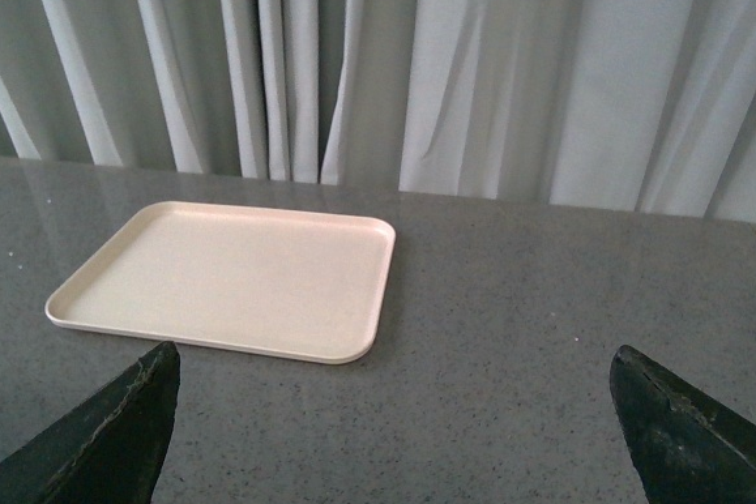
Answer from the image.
How far does the hand need to go straight ahead to be even with the plate at 234,276? Answer in cm. Reply in plain English.
Approx. 36.6 cm.

how far left-right is the plate at 234,276 relative to the hand
Answer in cm. Reply in plain English.
About 13.0 cm left.

